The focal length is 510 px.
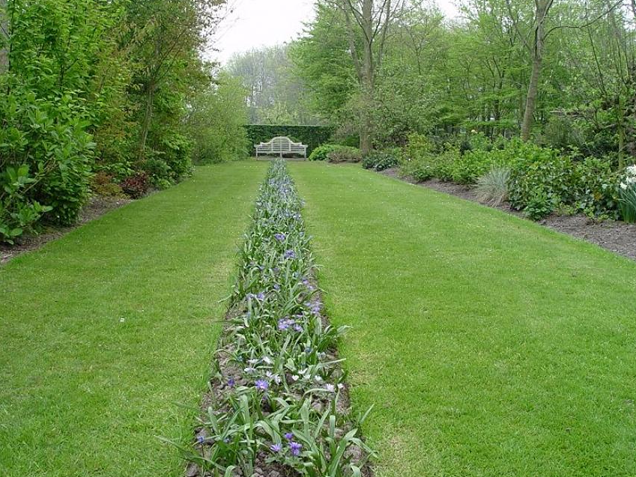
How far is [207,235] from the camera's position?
19.8 ft

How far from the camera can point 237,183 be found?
1214 cm

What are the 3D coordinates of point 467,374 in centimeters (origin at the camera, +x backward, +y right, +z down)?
(-267, 78, 71)

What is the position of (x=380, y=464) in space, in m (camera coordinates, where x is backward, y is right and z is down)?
(-1.97, 0.24, 0.87)

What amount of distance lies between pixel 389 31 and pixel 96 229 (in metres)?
20.6

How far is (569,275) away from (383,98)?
1449 centimetres

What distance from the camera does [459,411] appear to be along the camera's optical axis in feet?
7.63

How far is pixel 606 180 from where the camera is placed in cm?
675

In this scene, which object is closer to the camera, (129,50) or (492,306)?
(492,306)

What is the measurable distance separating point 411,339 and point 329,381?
0.78 metres

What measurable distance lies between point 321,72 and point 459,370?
24897 millimetres

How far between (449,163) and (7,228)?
30.6 feet

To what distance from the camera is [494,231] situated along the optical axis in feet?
20.7

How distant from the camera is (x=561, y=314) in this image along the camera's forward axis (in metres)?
3.54

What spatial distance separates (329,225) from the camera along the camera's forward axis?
6774 mm

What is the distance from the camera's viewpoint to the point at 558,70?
1824cm

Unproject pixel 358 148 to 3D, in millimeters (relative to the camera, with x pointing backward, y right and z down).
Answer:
(-22964, 1805, -4016)

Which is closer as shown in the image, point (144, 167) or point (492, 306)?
point (492, 306)

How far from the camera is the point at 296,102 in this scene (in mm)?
37835

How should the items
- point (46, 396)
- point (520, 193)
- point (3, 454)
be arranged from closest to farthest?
point (3, 454), point (46, 396), point (520, 193)

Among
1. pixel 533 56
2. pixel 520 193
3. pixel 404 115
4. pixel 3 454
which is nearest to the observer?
pixel 3 454

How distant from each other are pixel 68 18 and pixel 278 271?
4190 millimetres
